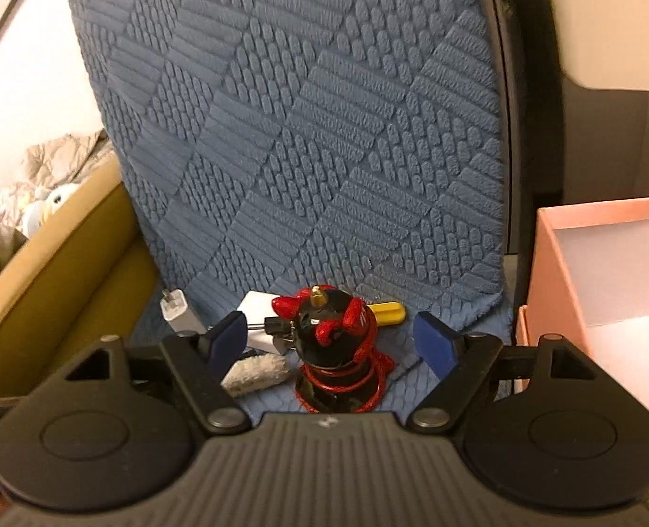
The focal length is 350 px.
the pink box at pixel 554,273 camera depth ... 14.3 centimetres
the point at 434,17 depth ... 15.0 centimetres
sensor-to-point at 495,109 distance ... 17.1 centimetres
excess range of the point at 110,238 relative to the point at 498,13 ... 17.4 centimetres
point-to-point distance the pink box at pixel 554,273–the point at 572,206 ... 4.6 centimetres
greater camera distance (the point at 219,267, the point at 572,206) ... the point at 219,267
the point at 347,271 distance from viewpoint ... 28.6 centimetres
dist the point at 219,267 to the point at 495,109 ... 27.9 centimetres
